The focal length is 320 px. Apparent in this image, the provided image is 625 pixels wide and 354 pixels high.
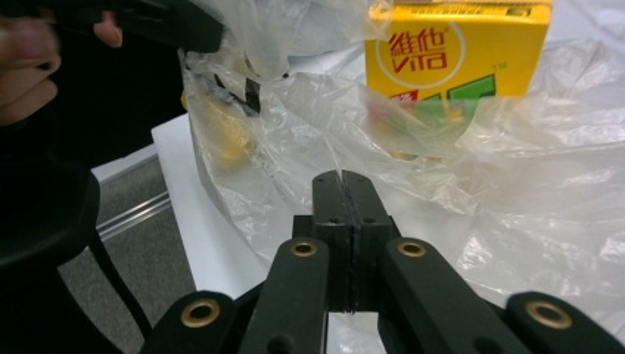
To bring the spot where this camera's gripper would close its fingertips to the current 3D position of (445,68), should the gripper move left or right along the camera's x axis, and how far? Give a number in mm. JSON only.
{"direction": "right", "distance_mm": 44}

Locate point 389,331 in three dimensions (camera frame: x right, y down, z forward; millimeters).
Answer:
(18, 34, 71)

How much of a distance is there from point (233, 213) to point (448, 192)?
12.6 cm

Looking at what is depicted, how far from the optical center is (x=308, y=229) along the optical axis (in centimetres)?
9.3

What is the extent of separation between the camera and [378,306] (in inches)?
3.20

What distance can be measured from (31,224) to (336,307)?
0.21 meters

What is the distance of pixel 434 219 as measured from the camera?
0.578ft

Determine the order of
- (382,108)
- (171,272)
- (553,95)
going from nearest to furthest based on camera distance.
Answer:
1. (382,108)
2. (553,95)
3. (171,272)

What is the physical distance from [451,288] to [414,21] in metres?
0.10

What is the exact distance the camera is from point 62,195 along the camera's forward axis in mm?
213

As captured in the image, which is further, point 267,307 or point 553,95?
point 553,95

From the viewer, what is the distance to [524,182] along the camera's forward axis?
0.593 ft

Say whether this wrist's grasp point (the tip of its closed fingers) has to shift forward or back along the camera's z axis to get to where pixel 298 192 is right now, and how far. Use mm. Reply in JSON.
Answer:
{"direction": "forward", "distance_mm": 72}

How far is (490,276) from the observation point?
0.507 ft

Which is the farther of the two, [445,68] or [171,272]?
[171,272]

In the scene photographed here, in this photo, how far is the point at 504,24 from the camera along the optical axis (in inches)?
4.19

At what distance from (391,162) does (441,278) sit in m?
0.13

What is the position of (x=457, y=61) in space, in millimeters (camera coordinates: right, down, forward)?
(56, -45, 122)

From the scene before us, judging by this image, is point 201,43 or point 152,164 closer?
point 201,43

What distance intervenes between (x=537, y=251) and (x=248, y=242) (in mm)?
154

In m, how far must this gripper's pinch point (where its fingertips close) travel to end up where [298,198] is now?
0.07

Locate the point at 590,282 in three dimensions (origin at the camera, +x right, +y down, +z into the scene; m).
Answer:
(0.121, 0.045, 0.138)

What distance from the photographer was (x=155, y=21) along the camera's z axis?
0.393 ft

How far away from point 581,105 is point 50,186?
1.178 feet

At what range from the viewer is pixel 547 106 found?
0.673ft

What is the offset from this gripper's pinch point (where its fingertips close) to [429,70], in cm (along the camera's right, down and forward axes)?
(3.9, -5.2, 1.7)

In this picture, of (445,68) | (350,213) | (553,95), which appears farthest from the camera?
(553,95)
